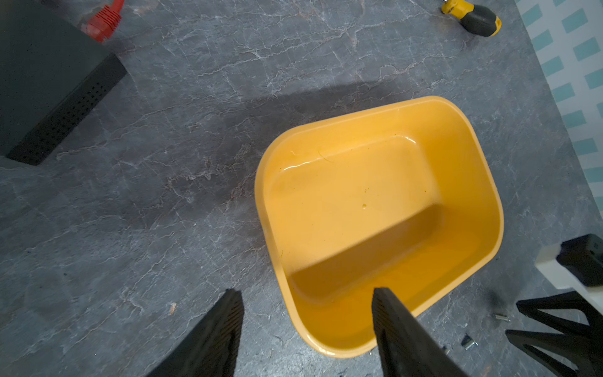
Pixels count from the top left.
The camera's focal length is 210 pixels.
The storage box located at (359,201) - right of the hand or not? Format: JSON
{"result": true}
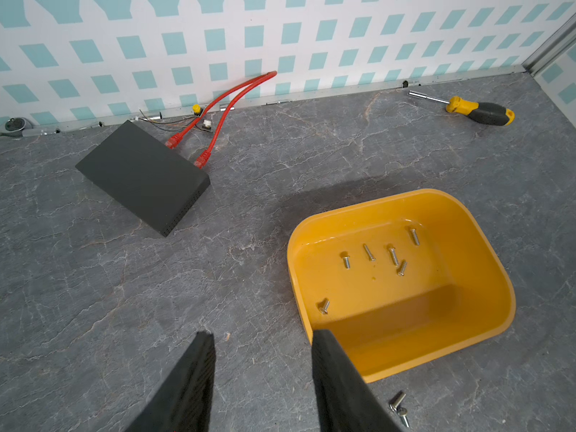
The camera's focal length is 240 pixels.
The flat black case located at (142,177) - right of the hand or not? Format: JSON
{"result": false}
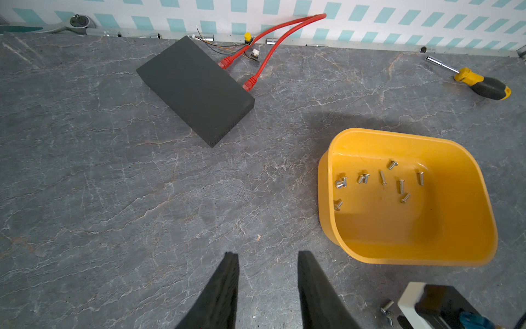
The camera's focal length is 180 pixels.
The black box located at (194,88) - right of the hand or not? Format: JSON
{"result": false}
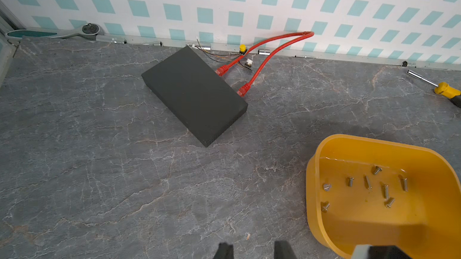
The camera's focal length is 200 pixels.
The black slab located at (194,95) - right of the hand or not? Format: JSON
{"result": false}
